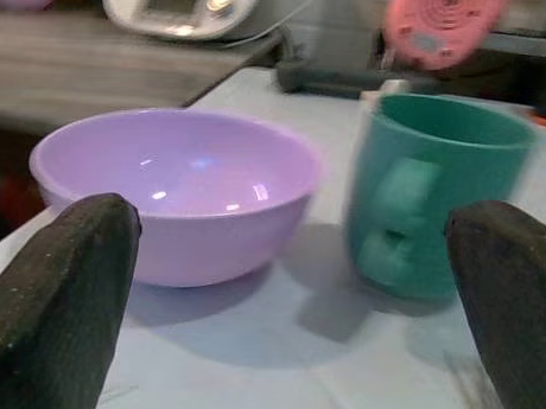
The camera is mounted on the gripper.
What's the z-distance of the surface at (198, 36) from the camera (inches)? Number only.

30.9

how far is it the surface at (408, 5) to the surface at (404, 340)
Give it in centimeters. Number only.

51.4

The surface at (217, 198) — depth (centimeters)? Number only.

29.2

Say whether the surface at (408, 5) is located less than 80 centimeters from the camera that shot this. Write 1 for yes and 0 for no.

1

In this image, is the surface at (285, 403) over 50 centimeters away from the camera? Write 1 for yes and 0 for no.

0

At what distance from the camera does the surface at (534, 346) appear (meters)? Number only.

0.074

